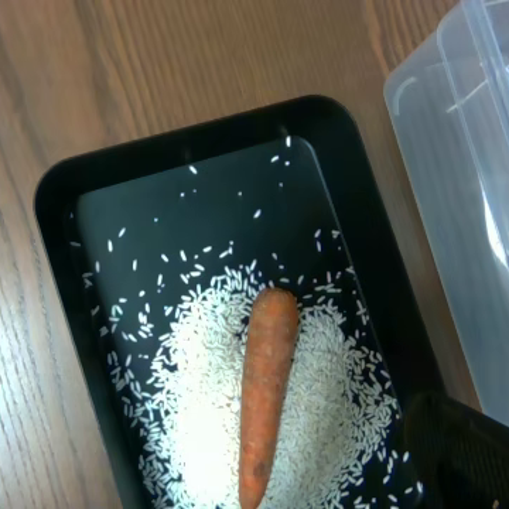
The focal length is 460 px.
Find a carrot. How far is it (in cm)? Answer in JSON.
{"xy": [275, 311], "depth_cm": 26.0}
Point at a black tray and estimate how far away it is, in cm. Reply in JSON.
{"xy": [316, 192], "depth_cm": 29.6}
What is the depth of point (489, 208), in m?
0.239
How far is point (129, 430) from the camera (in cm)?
26.8
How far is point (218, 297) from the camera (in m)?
0.281
